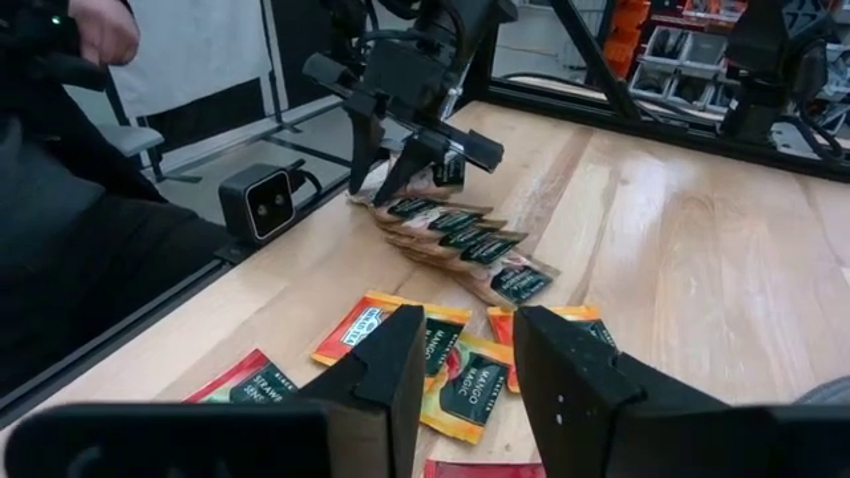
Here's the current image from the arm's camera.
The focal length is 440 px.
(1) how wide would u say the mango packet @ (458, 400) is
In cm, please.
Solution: 3.3cm or so.
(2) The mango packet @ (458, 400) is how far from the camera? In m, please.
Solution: Estimated at 0.231m.
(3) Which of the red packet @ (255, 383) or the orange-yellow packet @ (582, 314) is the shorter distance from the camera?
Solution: Should be the red packet.
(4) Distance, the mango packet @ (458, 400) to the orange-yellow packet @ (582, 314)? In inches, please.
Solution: It's about 4.4in.
